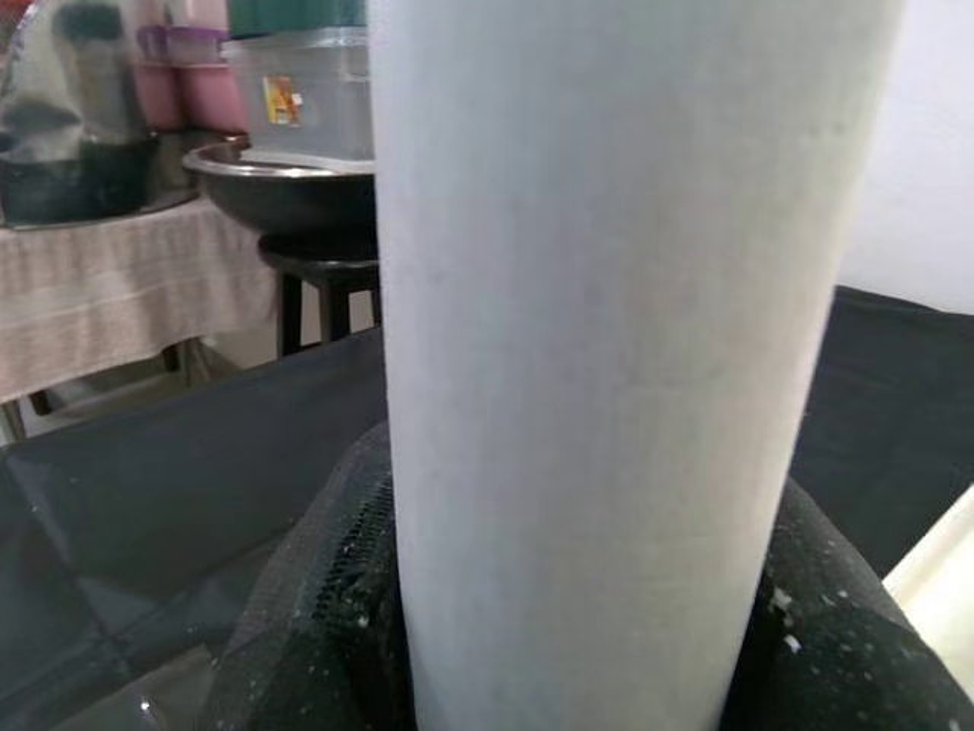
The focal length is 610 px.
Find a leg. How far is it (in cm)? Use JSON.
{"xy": [609, 305], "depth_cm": 5.3}
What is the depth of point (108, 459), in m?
0.32
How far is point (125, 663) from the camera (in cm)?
21.6
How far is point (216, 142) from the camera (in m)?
0.86
